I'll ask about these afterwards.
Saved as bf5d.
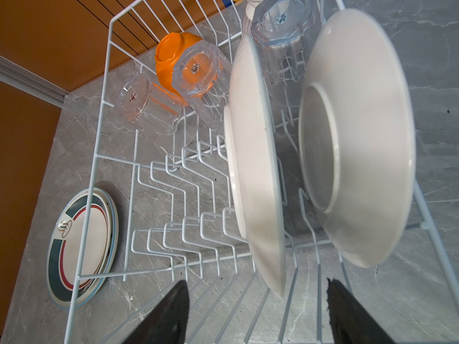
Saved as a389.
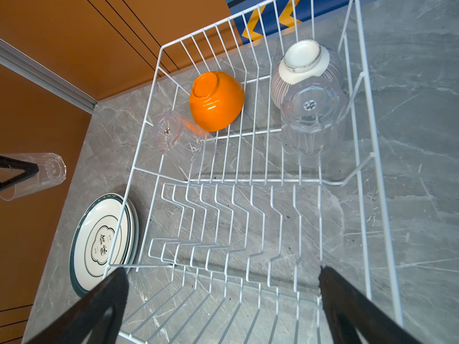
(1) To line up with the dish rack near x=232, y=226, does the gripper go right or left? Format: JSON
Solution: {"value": "right"}
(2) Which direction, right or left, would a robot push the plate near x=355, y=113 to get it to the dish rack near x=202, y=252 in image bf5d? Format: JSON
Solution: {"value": "left"}
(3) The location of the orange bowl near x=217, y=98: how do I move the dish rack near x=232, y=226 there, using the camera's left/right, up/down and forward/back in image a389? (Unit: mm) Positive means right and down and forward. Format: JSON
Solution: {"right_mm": -27, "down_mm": -209, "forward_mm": 13}
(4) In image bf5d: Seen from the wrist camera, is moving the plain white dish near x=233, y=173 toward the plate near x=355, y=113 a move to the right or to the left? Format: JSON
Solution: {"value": "right"}
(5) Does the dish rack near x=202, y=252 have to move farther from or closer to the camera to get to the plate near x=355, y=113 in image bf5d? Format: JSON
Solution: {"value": "closer"}
